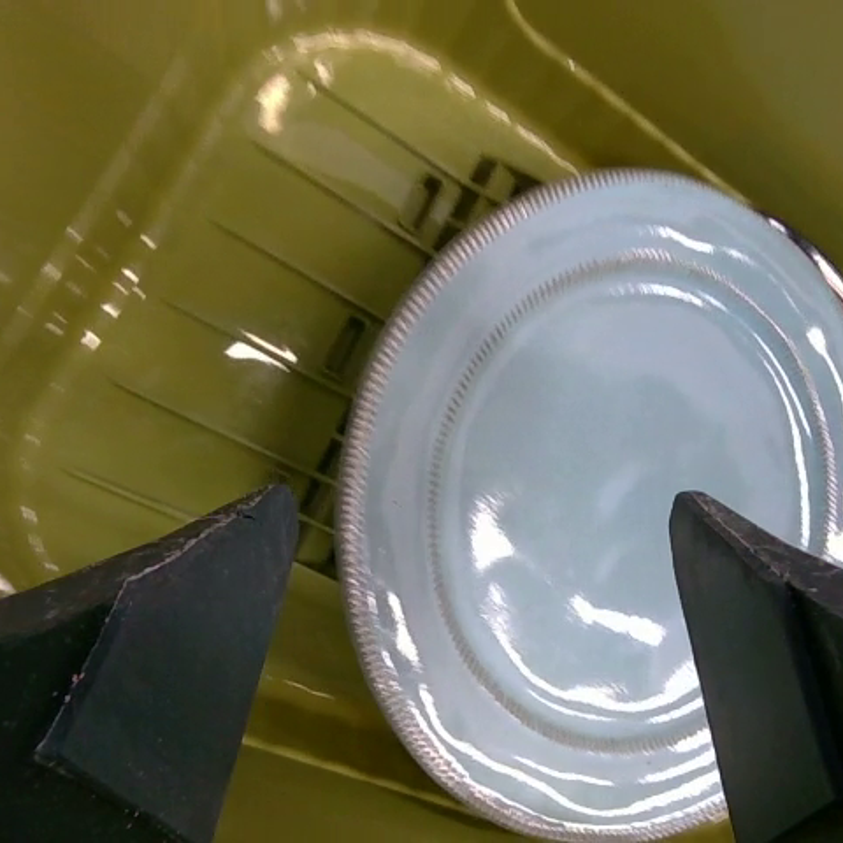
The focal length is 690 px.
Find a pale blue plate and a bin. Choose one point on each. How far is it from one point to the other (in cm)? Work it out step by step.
Pale blue plate: at (629, 343), depth ≈ 24.7 cm
Bin: at (208, 188), depth ≈ 22.7 cm
Gap across the image ≈ 15.1 cm
Depth gap = 24.7 - 22.7 = 2.0 cm
Distance = √(gap across the image² + depth gap²) = √(15.1² + 2.0²) = 15.2 cm
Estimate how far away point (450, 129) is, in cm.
26.7
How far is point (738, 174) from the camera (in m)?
0.26
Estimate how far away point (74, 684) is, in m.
0.08
